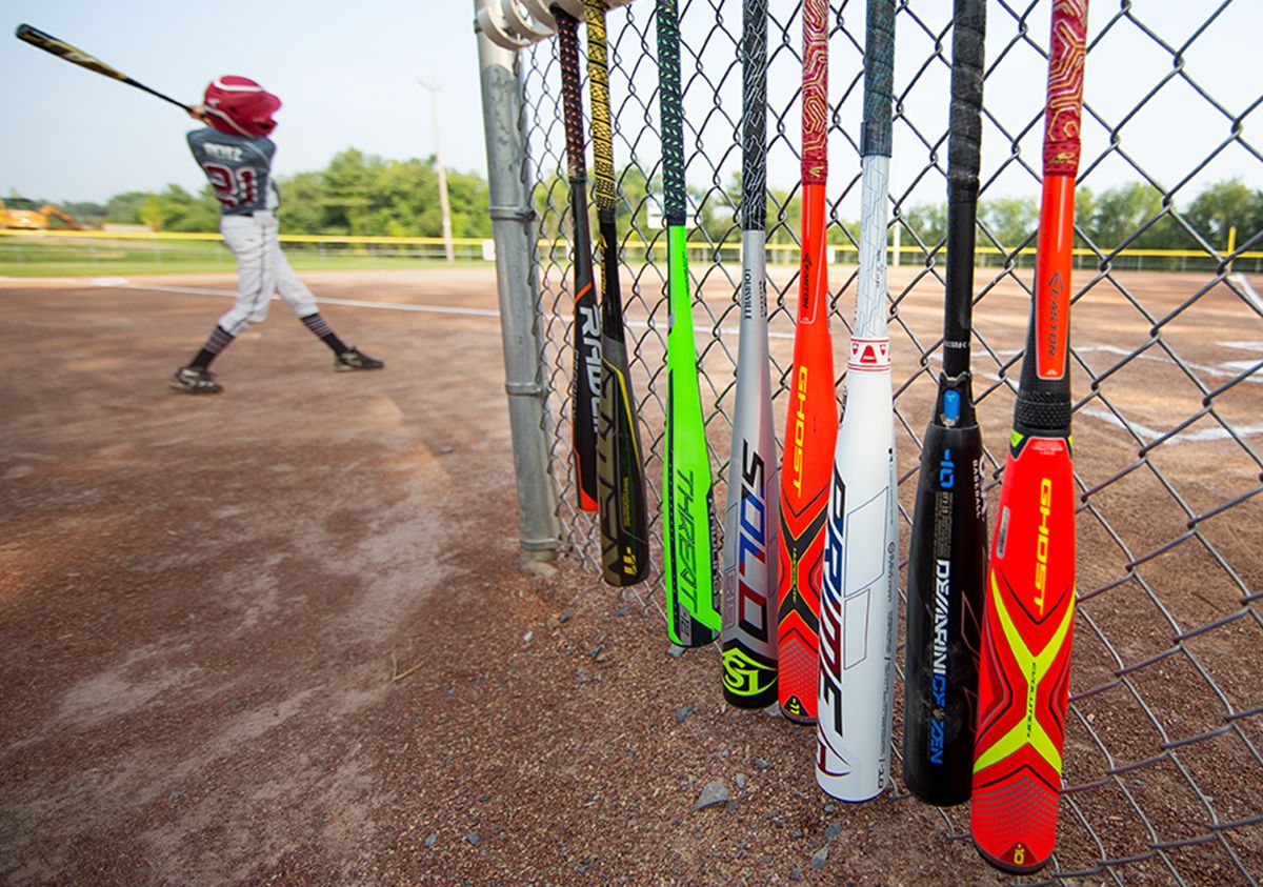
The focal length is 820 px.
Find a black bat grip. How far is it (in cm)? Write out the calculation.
Location: (570, 93)
Edge pixels: (564, 11), (577, 180)
Size in pixels = √((577 - 564)² + (180 - 11)²) = 169 px
Real size ≈ 21.5 cm
Depth = focal length · real size / size in pixels = 820 · 21.5 / 169 = 104.3 cm
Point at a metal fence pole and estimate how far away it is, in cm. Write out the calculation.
Location: (519, 300)
Edge pixels: (478, 4), (542, 561)
Size in pixels = √((542 - 478)² + (561 - 4)²) = 561 px
Real size ≈ 93.8 cm
Depth = focal length · real size / size in pixels = 820 · 93.8 / 561 = 137.1 cm
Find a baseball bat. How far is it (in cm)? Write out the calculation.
Location: (582, 276)
Edge pixels: (560, 6), (589, 510)
Size in pixels = √((589 - 560)² + (510 - 6)²) = 505 px
Real size ≈ 68.3 cm
Depth = focal length · real size / size in pixels = 820 · 68.3 / 505 = 110.9 cm
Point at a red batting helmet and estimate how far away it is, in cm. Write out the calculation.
Location: (240, 106)
Edge pixels: (206, 93), (276, 121)
Size in pixels = √((276 - 206)² + (121 - 93)²) = 75 px
Real size ≈ 25.5 cm
Depth = focal length · real size / size in pixels = 820 · 25.5 / 75 = 278.8 cm
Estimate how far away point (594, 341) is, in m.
1.11
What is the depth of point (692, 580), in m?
1.04
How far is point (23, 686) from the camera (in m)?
1.25
